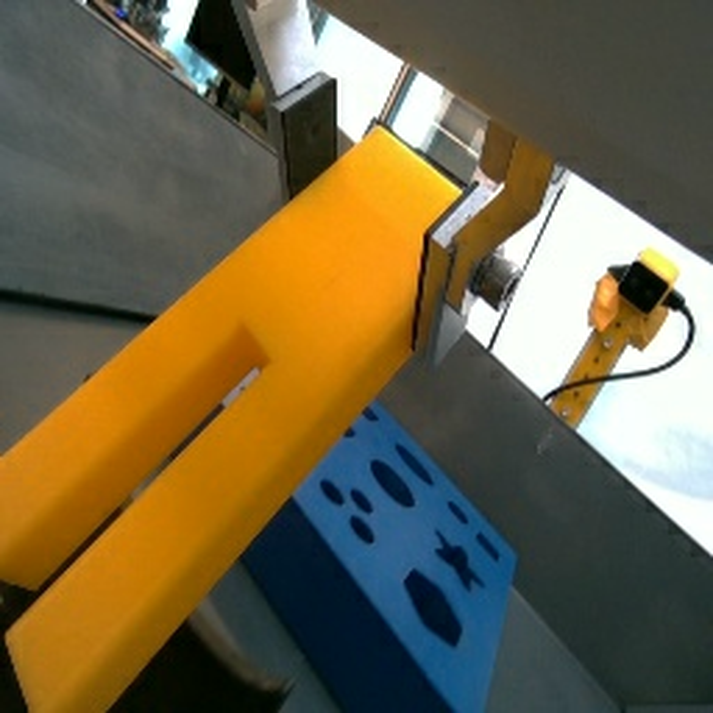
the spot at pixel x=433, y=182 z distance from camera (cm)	14.0
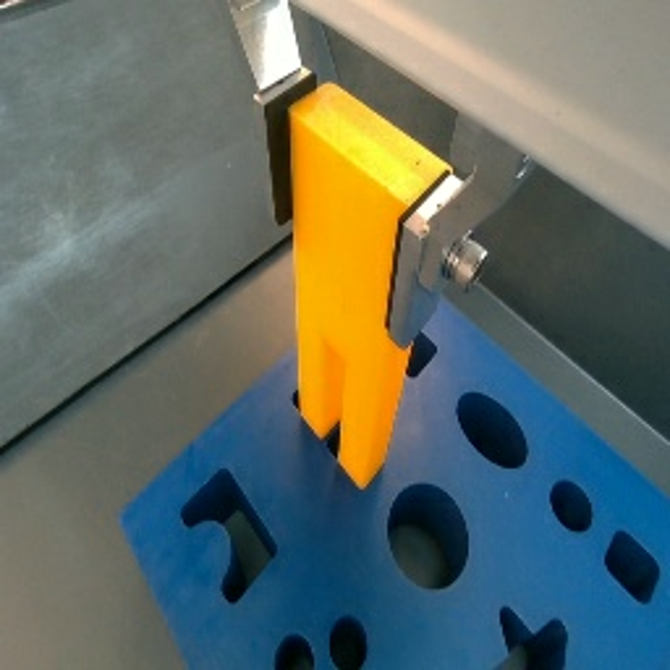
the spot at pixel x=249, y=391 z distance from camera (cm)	26.0
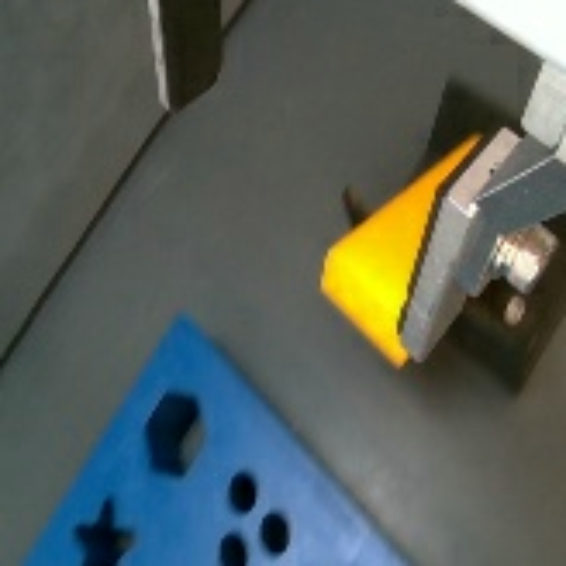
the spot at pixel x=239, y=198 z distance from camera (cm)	43.3
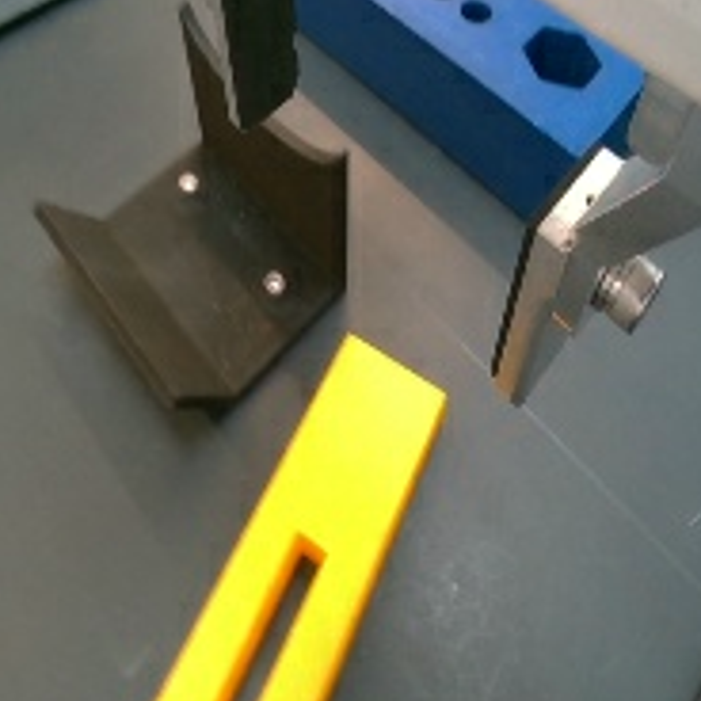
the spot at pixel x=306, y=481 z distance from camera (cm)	25.3
